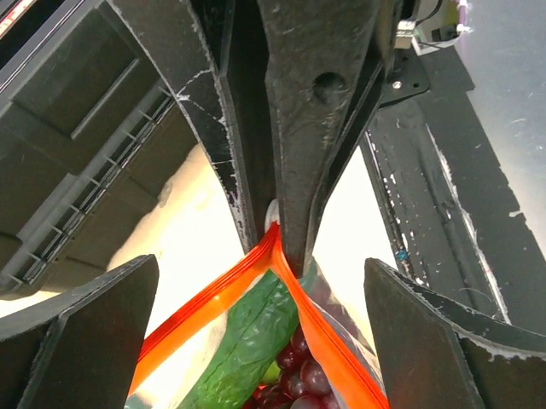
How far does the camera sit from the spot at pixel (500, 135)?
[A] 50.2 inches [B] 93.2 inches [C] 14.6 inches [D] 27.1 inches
C
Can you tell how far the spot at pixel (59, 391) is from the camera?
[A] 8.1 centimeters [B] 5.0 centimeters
A
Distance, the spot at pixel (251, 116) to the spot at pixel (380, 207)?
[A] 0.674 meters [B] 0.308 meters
B
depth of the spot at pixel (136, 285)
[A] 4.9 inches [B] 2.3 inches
A
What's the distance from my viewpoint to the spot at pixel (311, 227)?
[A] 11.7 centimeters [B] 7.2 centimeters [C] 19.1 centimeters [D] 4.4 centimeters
A
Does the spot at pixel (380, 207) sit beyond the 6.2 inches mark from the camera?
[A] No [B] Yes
B
